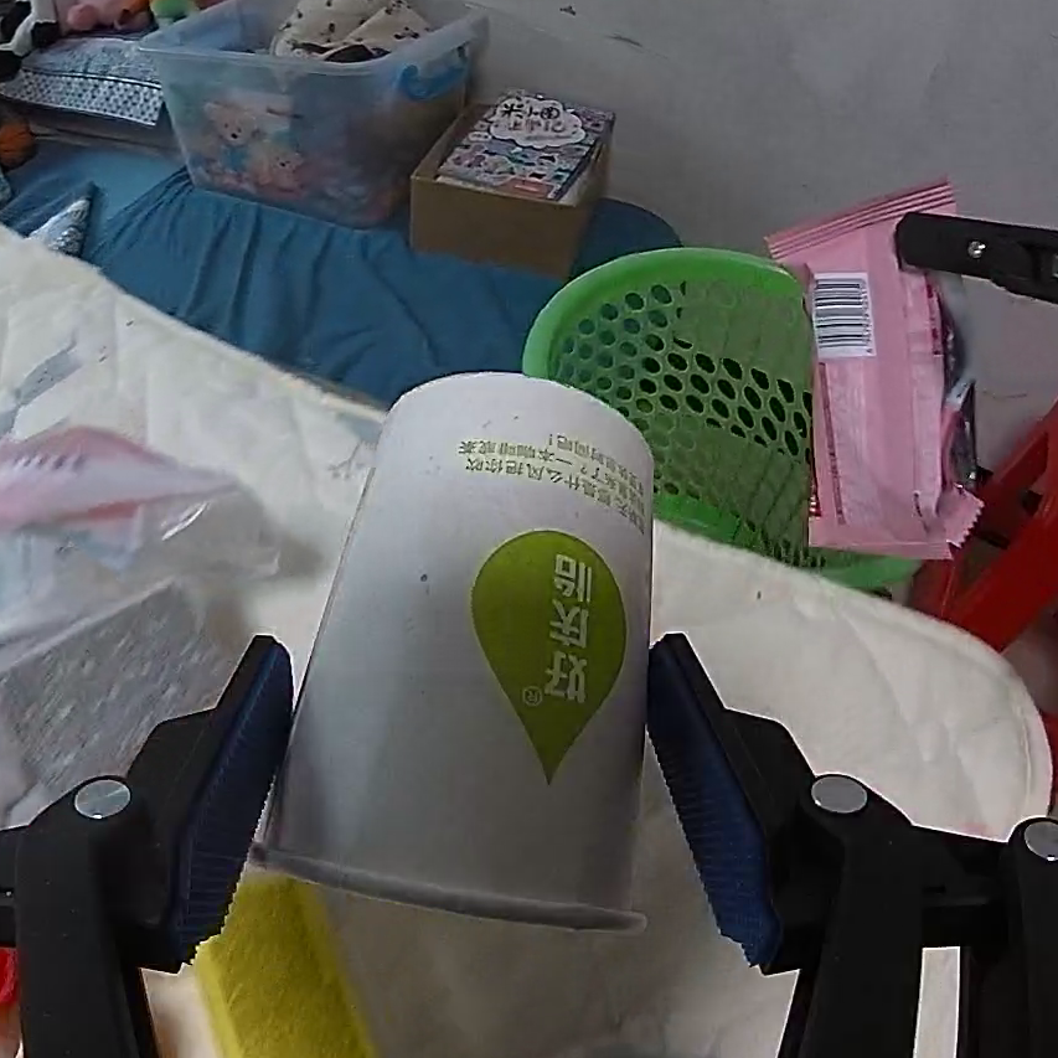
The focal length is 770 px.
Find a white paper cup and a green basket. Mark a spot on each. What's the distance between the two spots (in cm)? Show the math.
White paper cup: at (468, 726), depth ≈ 8.8 cm
Green basket: at (689, 339), depth ≈ 52.6 cm
Difference in the image plane ≈ 20.0 cm
Depth difference = 52.6 − 8.8 = 43.8 cm
Straight-line distance = √(difference in the image plane² + depth difference²) = √(20.0² + 43.8²) = 48.2 cm
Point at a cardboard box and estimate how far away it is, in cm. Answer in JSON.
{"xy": [489, 227], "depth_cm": 89.0}
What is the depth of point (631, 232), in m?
0.995
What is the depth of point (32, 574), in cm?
19.0
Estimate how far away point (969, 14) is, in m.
0.630
